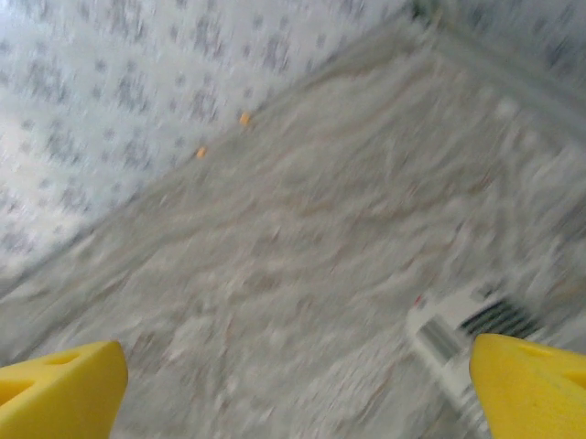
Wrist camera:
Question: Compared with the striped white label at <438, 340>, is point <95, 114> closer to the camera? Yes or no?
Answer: No.

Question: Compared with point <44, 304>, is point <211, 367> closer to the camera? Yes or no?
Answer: Yes.

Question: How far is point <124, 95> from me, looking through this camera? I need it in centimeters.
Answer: About 43.1 cm.

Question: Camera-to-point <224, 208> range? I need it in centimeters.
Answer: About 40.1 cm.

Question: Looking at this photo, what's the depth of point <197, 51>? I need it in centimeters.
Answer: About 42.4 cm.

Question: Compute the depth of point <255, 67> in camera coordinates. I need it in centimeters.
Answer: About 45.8 cm.

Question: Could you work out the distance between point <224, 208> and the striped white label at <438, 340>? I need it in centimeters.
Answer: About 27.0 cm.

